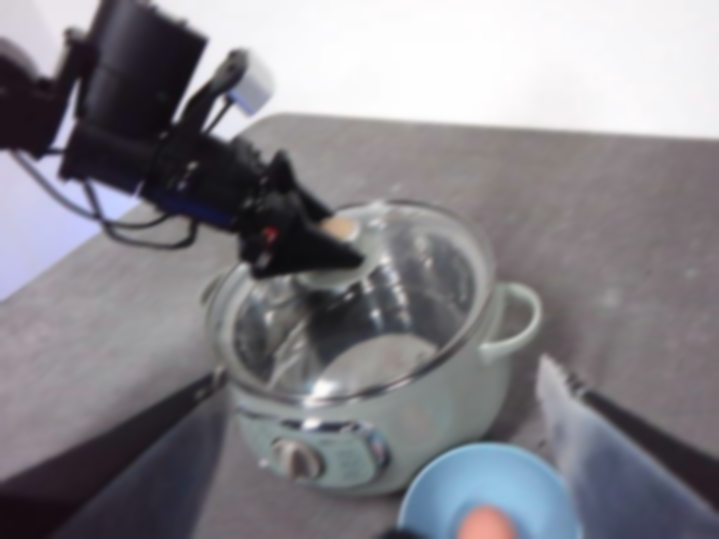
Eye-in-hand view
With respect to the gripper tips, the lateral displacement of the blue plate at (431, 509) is 0.031 metres to the right.
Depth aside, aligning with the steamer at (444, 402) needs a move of 0.039 metres to the right and 0.159 metres down.
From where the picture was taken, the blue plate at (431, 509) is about 0.416 metres away.
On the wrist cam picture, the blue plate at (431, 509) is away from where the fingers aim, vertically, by 0.237 metres down.
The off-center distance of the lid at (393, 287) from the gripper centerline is 0.004 metres to the right.
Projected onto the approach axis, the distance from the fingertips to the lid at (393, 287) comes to 0.380 metres.
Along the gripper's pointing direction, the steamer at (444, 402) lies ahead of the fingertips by 0.228 metres.
